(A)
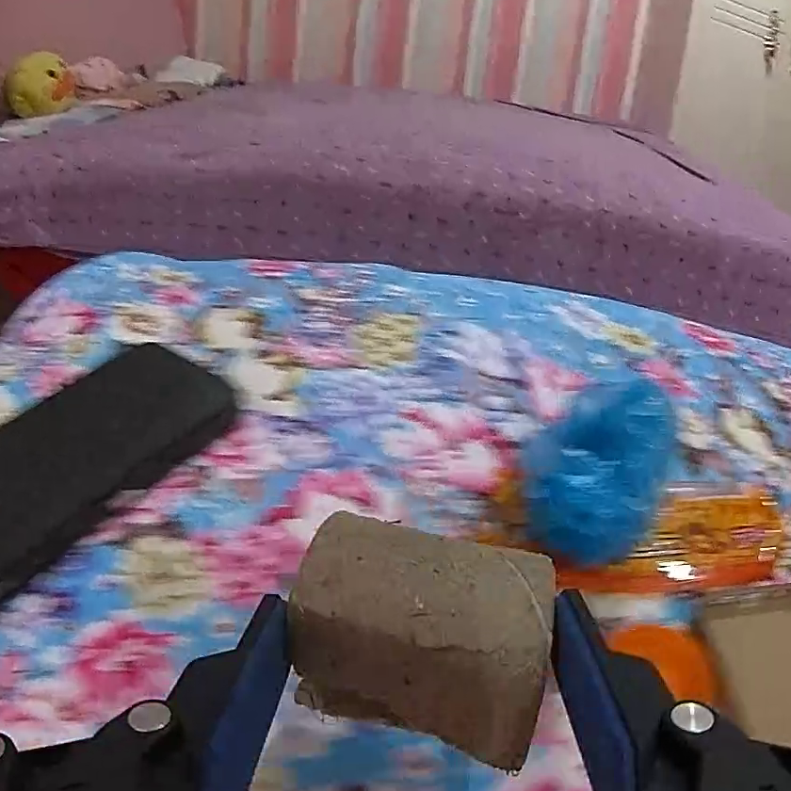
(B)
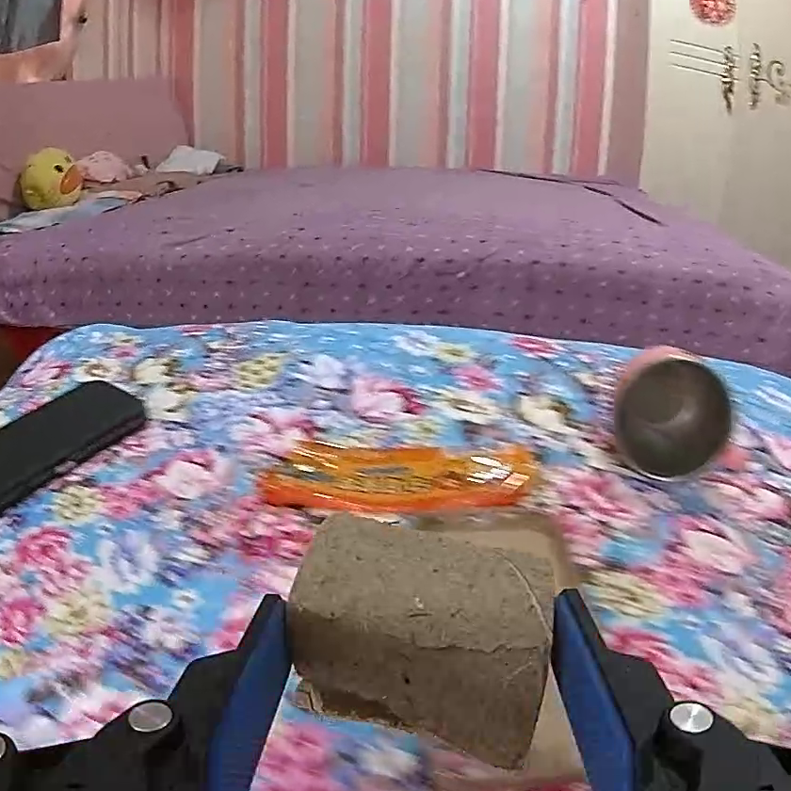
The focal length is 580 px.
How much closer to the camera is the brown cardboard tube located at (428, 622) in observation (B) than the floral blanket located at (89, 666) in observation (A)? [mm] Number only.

45

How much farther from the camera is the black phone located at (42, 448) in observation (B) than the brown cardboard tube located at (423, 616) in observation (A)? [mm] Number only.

208

